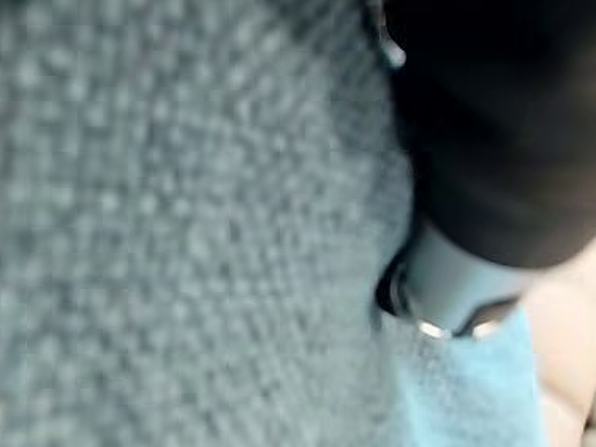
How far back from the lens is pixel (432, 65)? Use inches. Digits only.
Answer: 2.5
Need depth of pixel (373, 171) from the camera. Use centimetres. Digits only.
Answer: 8.1
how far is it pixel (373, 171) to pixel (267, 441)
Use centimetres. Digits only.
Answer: 4.7
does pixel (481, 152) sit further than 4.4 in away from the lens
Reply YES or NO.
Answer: NO
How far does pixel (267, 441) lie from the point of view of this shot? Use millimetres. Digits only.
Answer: 81
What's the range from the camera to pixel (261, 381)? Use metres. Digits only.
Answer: 0.078
